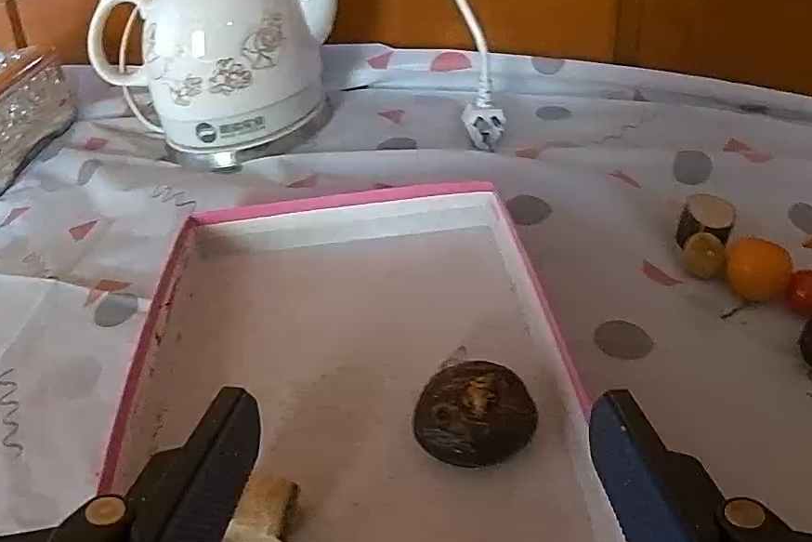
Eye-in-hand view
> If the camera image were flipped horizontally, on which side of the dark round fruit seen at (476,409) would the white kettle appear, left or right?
right
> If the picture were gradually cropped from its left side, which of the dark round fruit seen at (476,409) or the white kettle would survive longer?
the dark round fruit
